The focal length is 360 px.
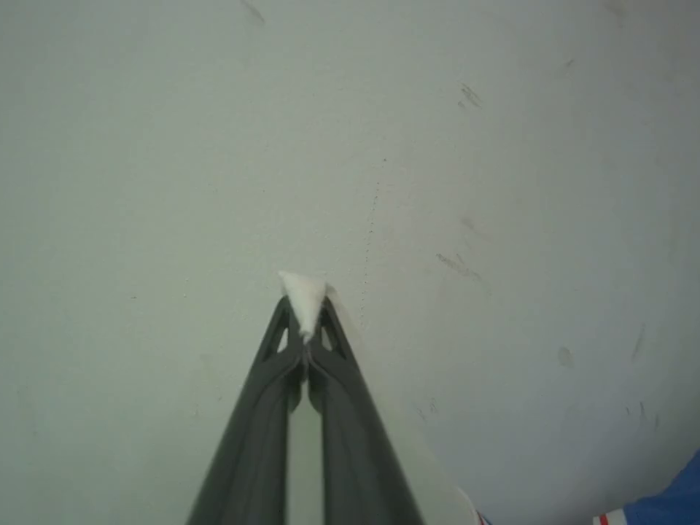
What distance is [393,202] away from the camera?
202 millimetres

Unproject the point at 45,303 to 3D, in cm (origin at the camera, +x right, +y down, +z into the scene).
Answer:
(-15.5, 2.1, 16.8)

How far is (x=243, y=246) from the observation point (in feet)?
0.612

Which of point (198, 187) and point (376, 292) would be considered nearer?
point (198, 187)

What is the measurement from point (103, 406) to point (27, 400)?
39mm

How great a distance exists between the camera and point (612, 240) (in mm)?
237

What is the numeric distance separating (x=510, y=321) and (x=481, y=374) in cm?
3.6

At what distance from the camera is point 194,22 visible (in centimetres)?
18.4

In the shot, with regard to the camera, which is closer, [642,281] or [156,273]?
[156,273]

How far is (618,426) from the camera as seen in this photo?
25.7 centimetres

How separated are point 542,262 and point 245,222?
0.177 metres

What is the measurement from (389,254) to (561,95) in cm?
14.7

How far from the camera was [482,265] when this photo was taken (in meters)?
0.218

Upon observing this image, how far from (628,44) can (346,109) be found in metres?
0.212

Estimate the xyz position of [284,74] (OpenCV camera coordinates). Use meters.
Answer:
(-0.036, -0.105, 0.195)

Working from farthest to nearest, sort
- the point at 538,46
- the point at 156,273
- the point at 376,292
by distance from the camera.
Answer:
the point at 538,46 > the point at 376,292 > the point at 156,273

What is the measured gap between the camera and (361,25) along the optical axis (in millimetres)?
207

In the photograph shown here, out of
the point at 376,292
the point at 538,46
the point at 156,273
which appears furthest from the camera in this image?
the point at 538,46

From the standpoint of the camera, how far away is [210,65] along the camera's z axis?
0.617 ft

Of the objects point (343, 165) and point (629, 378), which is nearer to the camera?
point (343, 165)

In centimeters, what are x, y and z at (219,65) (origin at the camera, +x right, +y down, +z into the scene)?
(-7.2, -10.9, 18.9)

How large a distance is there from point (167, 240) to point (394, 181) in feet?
0.412

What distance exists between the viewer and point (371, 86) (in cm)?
20.2
